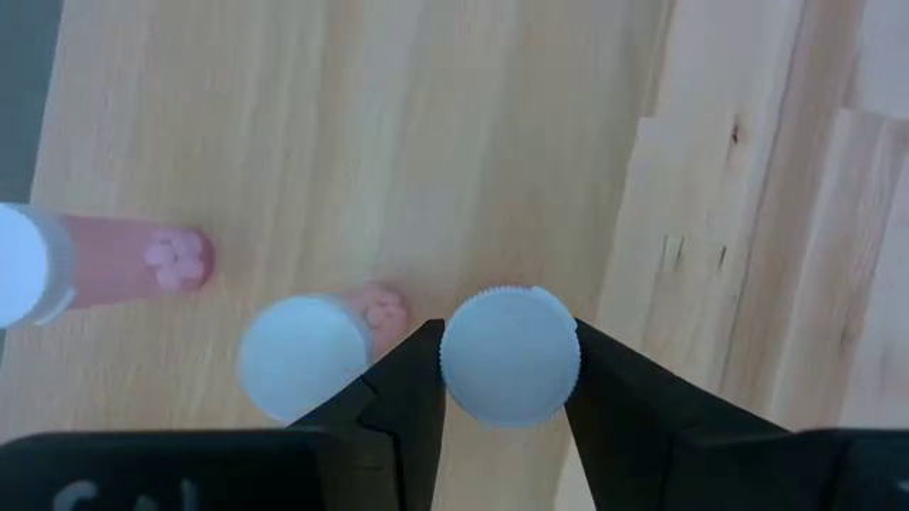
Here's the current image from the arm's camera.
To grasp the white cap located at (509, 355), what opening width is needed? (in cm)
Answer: It measures about 2.7 cm.
